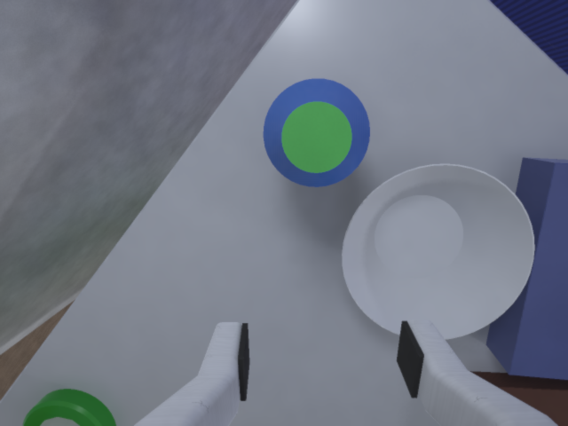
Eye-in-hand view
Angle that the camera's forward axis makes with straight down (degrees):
14
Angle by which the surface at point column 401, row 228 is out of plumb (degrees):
90
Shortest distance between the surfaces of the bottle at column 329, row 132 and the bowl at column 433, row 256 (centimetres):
3
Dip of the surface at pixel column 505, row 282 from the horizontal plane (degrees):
59
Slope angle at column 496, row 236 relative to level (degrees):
58
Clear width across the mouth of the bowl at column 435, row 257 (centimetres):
13
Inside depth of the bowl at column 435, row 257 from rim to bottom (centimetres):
5
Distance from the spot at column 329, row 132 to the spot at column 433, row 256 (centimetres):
20
